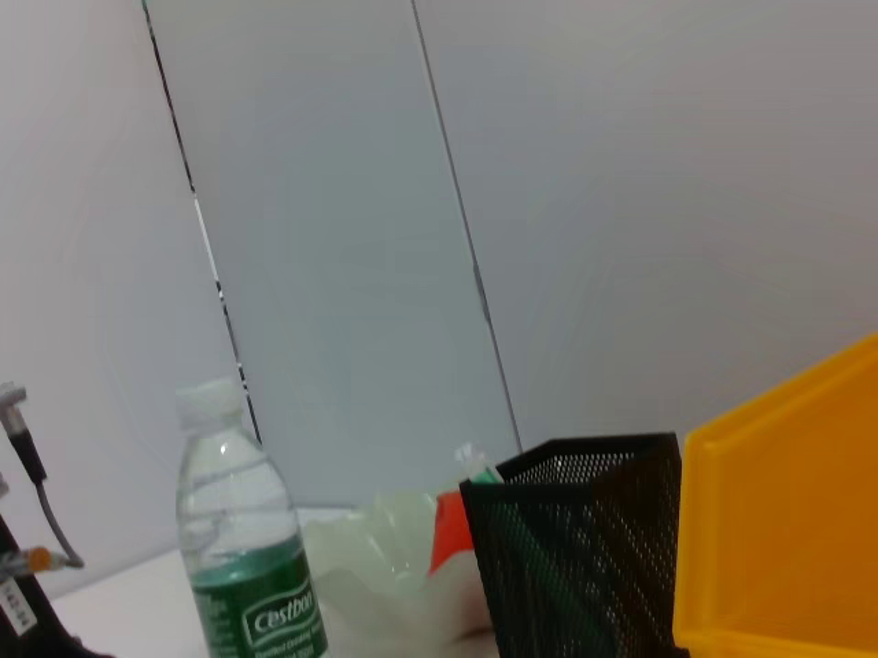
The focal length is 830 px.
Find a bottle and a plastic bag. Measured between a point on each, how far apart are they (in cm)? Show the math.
Bottle: at (248, 555), depth: about 40.8 cm
Plastic bag: at (372, 568), depth: about 57.8 cm
Gap across the image: about 7.1 cm
Depth gap = 57.8 - 40.8 = 17.0 cm
Distance = sqrt(gap across the image^2 + depth gap^2) = sqrt(7.1^2 + 17.0^2) = 18.4 cm
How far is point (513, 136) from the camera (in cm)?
62.3
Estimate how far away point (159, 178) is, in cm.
93.2
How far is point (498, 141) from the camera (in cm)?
63.4
